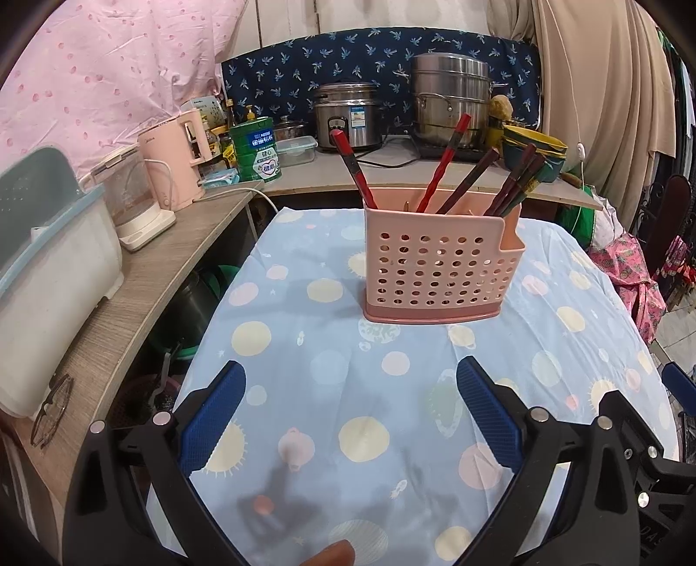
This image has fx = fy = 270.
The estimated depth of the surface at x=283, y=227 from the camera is 51 cm.
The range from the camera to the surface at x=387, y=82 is 89 cm.
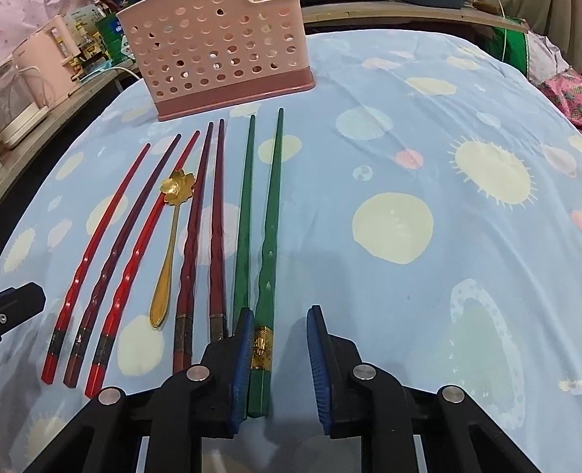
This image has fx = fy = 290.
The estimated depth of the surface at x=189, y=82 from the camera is 27 cm.
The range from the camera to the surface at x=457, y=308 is 12 cm.
